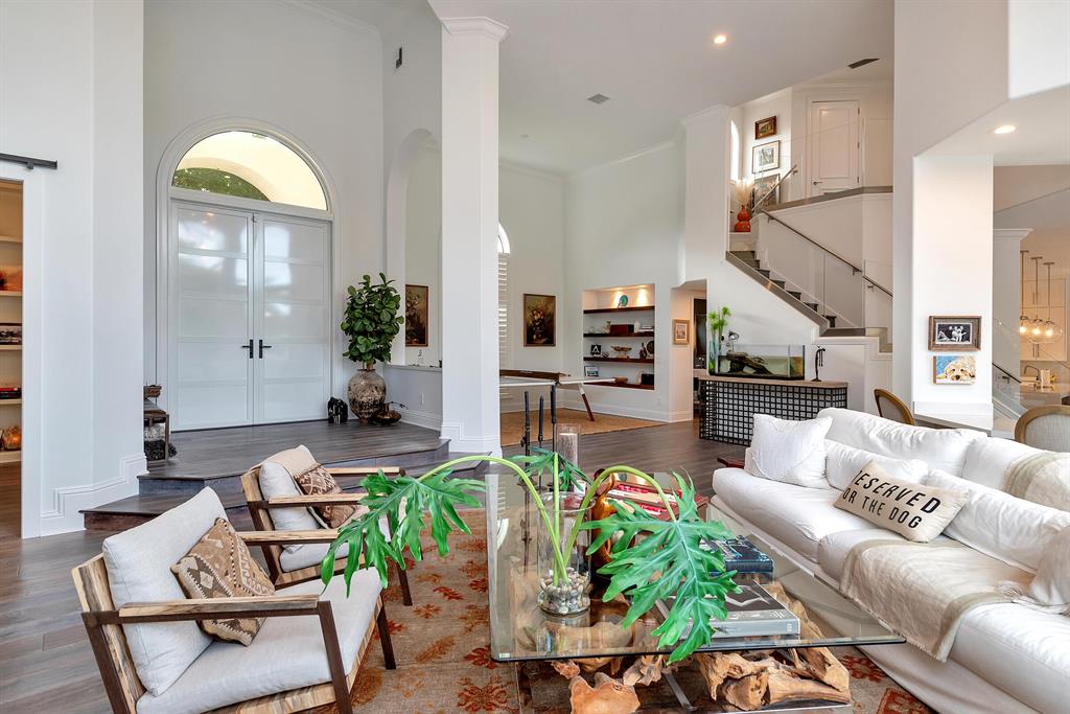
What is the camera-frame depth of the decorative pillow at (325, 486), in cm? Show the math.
Edge pixels: (305, 471), (346, 521)
True span parallel to the image plane ≈ 35.7 cm
Span in the image = √((346 − 305)² + (521 − 471)²) = 65 px
Focal length ≈ 560 px
Distance = focal length × true span / span in the image = 560 × 35.7 / 65 = 307.6 cm
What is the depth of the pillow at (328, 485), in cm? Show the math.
Edge pixels: (305, 470), (345, 521)
True span parallel to the image plane ≈ 35.8 cm
Span in the image = √((345 − 305)² + (521 − 470)²) = 65 px
Distance = focal length × true span / span in the image = 560 × 35.8 / 65 = 308.4 cm
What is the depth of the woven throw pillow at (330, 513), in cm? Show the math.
Edge pixels: (305, 471), (345, 521)
True span parallel to the image plane ≈ 35.8 cm
Span in the image = √((345 − 305)² + (521 − 471)²) = 64 px
Distance = focal length × true span / span in the image = 560 × 35.8 / 64 = 313.2 cm
